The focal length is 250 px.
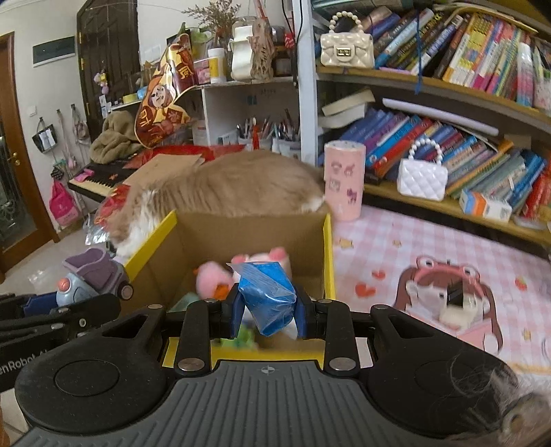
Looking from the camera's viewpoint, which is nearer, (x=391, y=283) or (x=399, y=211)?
(x=391, y=283)

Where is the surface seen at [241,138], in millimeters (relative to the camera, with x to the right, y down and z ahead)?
(-87, -323, 887)

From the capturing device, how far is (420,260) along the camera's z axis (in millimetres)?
417

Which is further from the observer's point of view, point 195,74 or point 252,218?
point 195,74

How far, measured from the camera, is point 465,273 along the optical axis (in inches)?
14.54

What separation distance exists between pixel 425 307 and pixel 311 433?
381mm

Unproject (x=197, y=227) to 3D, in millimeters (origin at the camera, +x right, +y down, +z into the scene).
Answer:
(-106, -1, 387)

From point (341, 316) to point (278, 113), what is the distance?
962 mm

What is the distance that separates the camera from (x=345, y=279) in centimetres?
39.8

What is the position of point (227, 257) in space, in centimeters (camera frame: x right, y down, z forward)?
(-6.1, 4.7, 40.8)

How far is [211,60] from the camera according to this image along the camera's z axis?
2.309 ft

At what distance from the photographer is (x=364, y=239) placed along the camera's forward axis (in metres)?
0.48

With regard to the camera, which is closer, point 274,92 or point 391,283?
point 391,283

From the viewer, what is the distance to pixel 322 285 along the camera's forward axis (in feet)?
1.25

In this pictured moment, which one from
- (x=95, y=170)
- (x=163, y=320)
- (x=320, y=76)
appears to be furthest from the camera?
(x=95, y=170)

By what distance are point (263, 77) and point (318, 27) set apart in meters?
0.20

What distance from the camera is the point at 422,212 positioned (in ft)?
1.83

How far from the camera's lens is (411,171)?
517 mm

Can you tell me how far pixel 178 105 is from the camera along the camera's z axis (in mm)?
809

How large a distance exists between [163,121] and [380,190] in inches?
29.70

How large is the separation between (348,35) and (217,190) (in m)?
0.46

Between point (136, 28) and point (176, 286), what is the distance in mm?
1638

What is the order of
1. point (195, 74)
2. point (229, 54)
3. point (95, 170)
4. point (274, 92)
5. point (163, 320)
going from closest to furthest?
1. point (163, 320)
2. point (229, 54)
3. point (195, 74)
4. point (274, 92)
5. point (95, 170)
